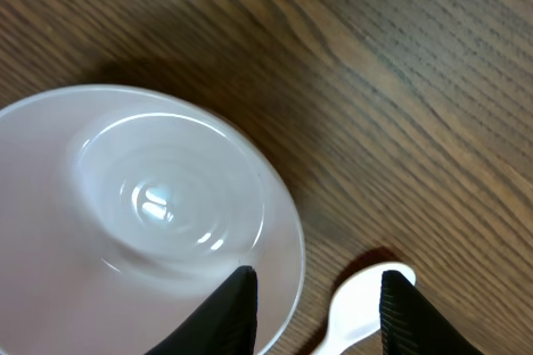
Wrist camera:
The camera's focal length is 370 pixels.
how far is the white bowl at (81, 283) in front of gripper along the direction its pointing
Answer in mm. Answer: That'd be 48 millimetres.
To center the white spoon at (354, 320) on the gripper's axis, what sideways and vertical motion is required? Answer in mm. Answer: Move 17 millimetres to the right and 83 millimetres down.
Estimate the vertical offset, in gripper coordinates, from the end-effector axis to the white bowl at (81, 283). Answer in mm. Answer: The TCP, moving up or down in the gripper's own frame to center on the white bowl at (81, 283), needs to go 51 millimetres down.
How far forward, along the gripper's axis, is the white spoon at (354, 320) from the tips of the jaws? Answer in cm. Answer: The white spoon at (354, 320): 5.7 centimetres.
